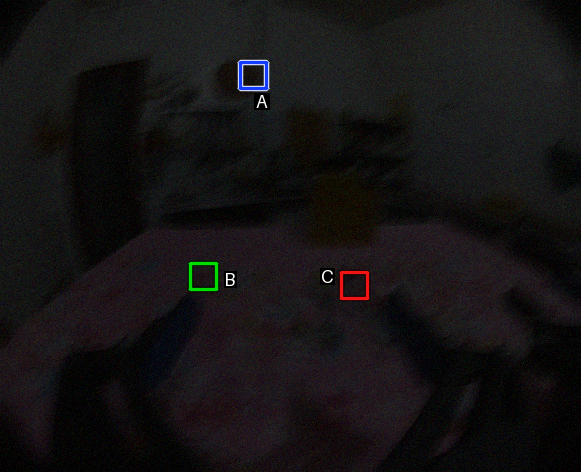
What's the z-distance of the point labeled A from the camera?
149.0 centimetres.
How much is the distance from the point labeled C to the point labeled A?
181.8 centimetres.
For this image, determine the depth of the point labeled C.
33.6 centimetres.
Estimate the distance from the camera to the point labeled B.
36.4 centimetres.
